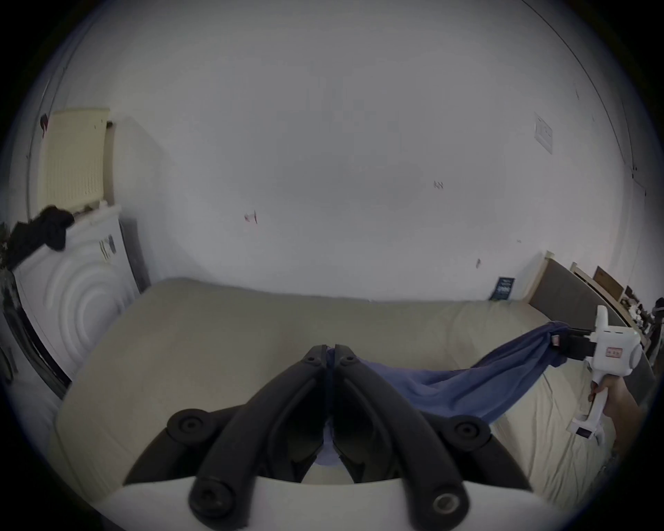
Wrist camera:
So how far is the surface at (x=366, y=307) from the surface at (x=483, y=206) (centimetres)? A rough figure will do. Answer: 64
Where along the depth axis is the surface at (x=483, y=206), counting from the camera (centimetres)? A rough figure will do. Answer: 63
How much is the distance from the surface at (x=404, y=306) to the surface at (x=373, y=96) (centimetres)? A rough figure will do. Answer: 75
quick q: the surface at (x=373, y=96) under 90 cm from the cam? Answer: yes
Say the depth of the surface at (x=382, y=354). In centimetres, please. A rough figure will do. Answer: 49
For this image, determine the depth of the surface at (x=366, y=307). In centimetres, please. A rough figure will do. Answer: 69
Would you say the surface at (x=409, y=356) lies more than 26 cm from where the camera is? Answer: yes
The surface at (x=409, y=356) to the surface at (x=388, y=282), how far (centimetres)? A rough figure will do. Answer: 33
